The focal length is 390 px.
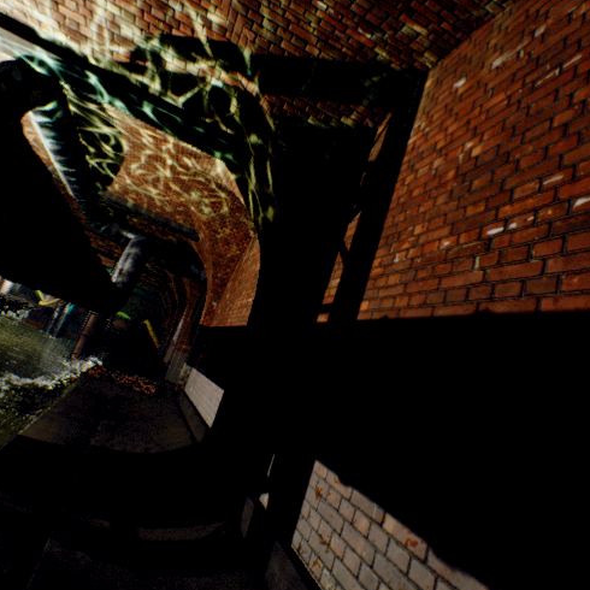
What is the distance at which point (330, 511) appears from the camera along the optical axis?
2.49m

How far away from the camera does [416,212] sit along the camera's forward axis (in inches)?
113

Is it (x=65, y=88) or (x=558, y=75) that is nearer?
(x=558, y=75)

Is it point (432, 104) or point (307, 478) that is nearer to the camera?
point (307, 478)

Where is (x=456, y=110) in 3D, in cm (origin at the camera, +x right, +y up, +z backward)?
(121, 140, -289)

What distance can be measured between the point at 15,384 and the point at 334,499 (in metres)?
33.6

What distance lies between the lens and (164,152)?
6713mm

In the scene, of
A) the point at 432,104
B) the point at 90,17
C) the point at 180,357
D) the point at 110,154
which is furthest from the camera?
the point at 180,357

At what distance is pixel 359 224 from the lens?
3711 mm

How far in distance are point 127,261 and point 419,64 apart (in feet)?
27.1

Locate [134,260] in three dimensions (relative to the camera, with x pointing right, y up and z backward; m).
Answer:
(-4.15, 0.92, -9.55)

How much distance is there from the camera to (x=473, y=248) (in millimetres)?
2200

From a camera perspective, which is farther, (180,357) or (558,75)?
(180,357)

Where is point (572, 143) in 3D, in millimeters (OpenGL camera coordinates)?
(1291, 720, -1862)

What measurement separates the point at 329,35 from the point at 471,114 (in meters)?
1.68

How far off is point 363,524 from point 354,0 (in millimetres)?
3801

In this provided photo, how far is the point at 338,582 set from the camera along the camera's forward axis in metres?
2.21

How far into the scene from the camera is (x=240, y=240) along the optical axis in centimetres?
905

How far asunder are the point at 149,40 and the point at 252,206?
253cm

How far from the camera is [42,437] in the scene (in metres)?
4.81

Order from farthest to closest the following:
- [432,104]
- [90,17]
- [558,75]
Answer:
[90,17] → [432,104] → [558,75]

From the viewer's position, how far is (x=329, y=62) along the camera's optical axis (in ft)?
12.1

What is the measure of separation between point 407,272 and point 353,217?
4.57 ft
